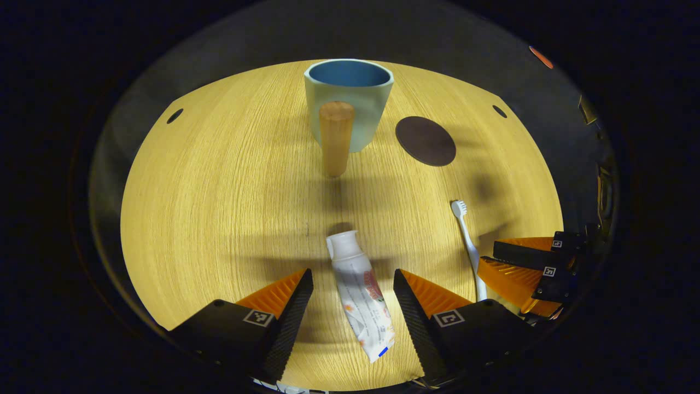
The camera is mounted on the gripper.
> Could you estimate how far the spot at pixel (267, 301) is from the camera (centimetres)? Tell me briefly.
That's 8 cm.
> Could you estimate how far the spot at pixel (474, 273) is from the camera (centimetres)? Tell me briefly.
That's 16 cm.
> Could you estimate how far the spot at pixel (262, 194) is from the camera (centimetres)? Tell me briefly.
That's 17 cm.
